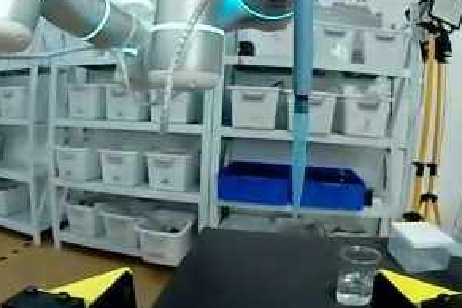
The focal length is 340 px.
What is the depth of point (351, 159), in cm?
240.3
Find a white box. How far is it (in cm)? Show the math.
Location: (254, 103)
Edges: (232, 107), (277, 107)
Size in the image = 277 - 232 = 45 px
Actual size: about 24.8 cm
Distance = focal length * actual size / size in the image = 340 * 24.8 / 45 = 187.4 cm
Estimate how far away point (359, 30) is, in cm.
181.2
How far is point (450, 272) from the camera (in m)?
0.57
